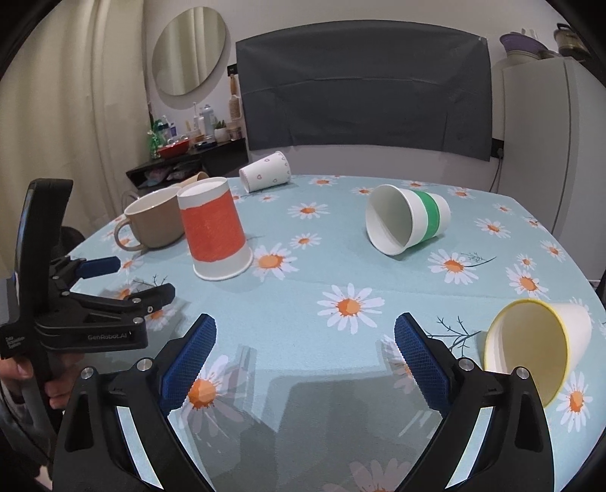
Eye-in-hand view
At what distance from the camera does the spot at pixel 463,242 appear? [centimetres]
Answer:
Close to 25.0 centimetres.
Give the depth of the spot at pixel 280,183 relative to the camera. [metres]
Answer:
About 0.471 metres.
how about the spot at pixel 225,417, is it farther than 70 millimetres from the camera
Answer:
Yes
